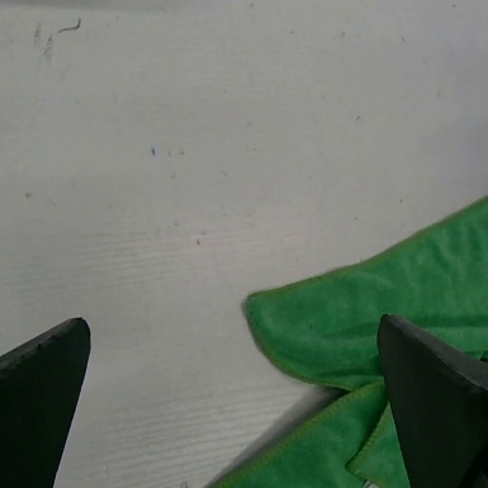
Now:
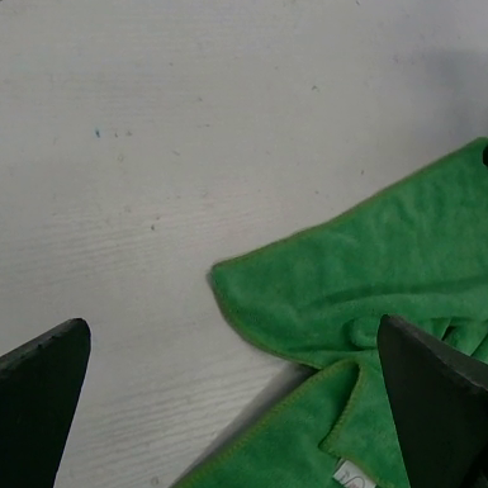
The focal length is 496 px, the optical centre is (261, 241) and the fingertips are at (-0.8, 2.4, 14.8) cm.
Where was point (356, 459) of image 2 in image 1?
[383, 483]
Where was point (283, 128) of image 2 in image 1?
[326, 157]
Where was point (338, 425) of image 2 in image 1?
[366, 447]
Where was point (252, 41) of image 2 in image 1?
[301, 72]
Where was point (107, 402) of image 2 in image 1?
[144, 405]
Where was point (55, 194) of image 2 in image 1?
[111, 205]
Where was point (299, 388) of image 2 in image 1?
[329, 407]
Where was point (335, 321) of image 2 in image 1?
[366, 349]
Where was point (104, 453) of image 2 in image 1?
[138, 453]
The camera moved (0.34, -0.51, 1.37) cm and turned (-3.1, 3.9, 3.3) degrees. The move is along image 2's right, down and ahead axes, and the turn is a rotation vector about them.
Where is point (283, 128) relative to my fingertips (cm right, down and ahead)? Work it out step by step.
In image 1: (326, 157)
Lens distortion: small
Corrected for the turn = (326, 157) rotated by (3.1, -3.9, -3.3) degrees = (287, 127)
Parallax in x = 287 - 283 = 4 px, too small to triangulate
Estimated depth ~ 34.0 cm
Right of the camera = (x - centre x) * depth / focal length = (283 - 261) * 34.0 / 496 = 1.5 cm
Down from the camera = (y - centre y) * depth / focal length = (128 - 241) * 34.0 / 496 = -7.7 cm
From the fingertips = (right, down, depth) - fingertips = (1.5, -7.7, 34.0) - (-0.8, 2.4, 14.8) = (2.3, -10.1, 19.2) cm
Between the fingers? no
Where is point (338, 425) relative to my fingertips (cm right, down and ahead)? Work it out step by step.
In image 1: (366, 447)
Lens distortion: small
Corrected for the turn = (366, 447) rotated by (3.1, -3.9, -3.3) degrees = (340, 409)
Parallax in y = 409 - 425 = -16 px
Pixels from centre = 409 - 241 = 168 px
Depth = (focal length * move down - pixels from centre * move ahead) / parallax = (496 * (-0.51) - 168 * 1.37) / (-16) = (-252.96 - 230.16) / (-16) = -483.12 / (-16) = 30.2 cm
Right of the camera = (x - centre x) * depth / focal length = (338 - 261) * 30.2 / 496 = 4.7 cm
Down from the camera = (y - centre y) * depth / focal length = (425 - 241) * 30.2 / 496 = 11.2 cm
From the fingertips = (right, down, depth) - fingertips = (4.7, 11.2, 30.2) - (-0.8, 2.4, 14.8) = (5.5, 8.8, 15.4) cm
Between the fingers? no
